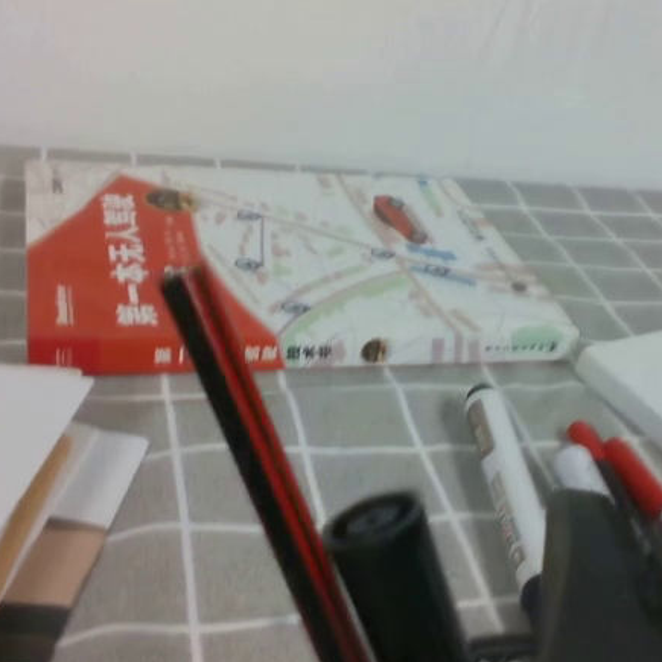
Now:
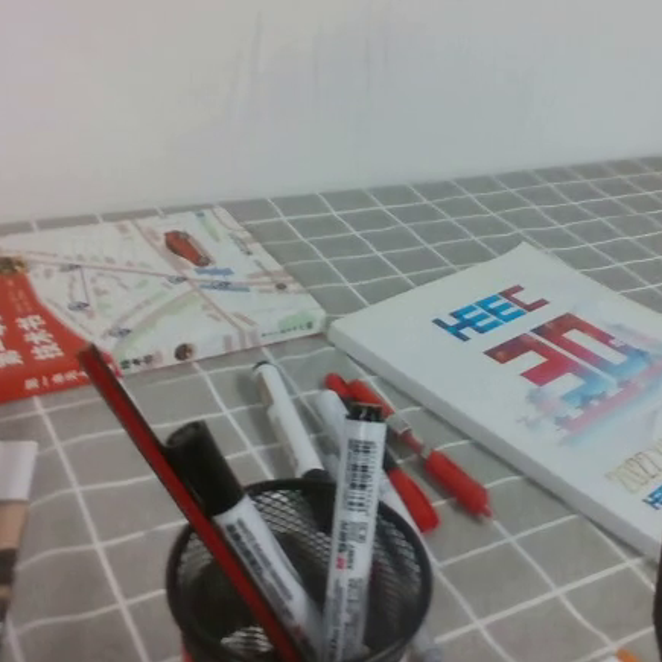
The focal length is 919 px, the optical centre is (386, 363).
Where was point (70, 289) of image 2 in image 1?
[243, 242]
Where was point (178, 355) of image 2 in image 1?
[367, 354]
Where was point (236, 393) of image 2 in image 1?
[438, 423]
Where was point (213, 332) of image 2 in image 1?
[420, 331]
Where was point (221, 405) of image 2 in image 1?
[415, 437]
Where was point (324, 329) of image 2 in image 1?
[573, 356]
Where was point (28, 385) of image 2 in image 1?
[157, 357]
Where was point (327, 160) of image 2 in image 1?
[591, 145]
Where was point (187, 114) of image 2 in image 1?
[430, 55]
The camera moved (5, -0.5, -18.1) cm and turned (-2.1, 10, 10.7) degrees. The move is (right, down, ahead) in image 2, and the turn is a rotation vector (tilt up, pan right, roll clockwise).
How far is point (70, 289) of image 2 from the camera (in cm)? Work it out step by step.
In image 1: (243, 242)
Lens distortion: small
Without the rotation = (243, 242) rotated by (2.1, -10, -10.7) degrees = (47, 247)
Disparity in y = 247 − 289 = -42 px
Pixels from centre = 247 − 363 = -116 px
Depth = (focal length × move down − pixels from centre × move ahead) / disparity = (919 × (-0.5) − (-116) × (-18.1)) / (-42) = (-459.5 − 2099.6) / (-42) = -2559.1 / (-42) = 60.9 cm
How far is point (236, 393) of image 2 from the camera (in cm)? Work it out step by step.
In image 1: (438, 423)
Lens distortion: small
Without the rotation = (438, 423) rotated by (2.1, -10, -10.7) degrees = (285, 394)
Disparity in x = 285 − 236 = 49 px
Pixels from centre = 285 − 386 = -101 px
Depth = (focal length × move right − pixels from centre × move ahead) / disparity = (919 × 5 − (-101) × (-18.1)) / 49 = (4595 − 1828.1) / 49 = 2766.9 / 49 = 56.5 cm
